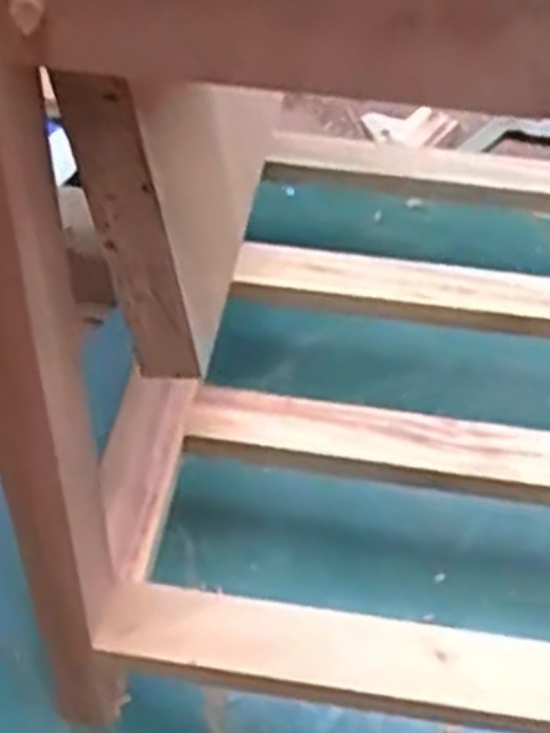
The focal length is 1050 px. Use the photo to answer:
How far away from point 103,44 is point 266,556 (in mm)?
398

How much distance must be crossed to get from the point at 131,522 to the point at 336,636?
0.401ft

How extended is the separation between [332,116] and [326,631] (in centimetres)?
66.5

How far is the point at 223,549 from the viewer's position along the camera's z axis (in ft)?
2.051

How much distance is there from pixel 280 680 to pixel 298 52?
12.38 inches

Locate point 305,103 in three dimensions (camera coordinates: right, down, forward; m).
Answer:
(0.030, -0.261, 1.039)

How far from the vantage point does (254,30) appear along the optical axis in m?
0.284

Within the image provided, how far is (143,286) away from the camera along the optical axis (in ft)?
1.265

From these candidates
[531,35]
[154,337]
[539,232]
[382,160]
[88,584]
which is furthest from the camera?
[539,232]

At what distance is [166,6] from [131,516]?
32.2 centimetres

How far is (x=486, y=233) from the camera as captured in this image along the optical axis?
34.66 inches

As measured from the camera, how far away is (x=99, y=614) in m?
0.505

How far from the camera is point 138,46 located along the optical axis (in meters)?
0.291

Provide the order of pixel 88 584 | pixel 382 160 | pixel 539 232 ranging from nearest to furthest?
1. pixel 88 584
2. pixel 382 160
3. pixel 539 232

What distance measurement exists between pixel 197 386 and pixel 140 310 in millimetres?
224

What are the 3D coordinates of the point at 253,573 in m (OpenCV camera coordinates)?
(-0.013, 0.125, 0.634)

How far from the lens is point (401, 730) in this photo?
0.560m

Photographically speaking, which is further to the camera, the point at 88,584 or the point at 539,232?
the point at 539,232

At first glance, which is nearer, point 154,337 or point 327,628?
point 154,337

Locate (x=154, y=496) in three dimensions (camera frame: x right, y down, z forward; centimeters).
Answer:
(-6.5, 7.0, 56.2)

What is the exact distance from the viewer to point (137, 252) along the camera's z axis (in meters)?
0.373

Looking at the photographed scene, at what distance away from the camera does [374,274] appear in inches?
27.60
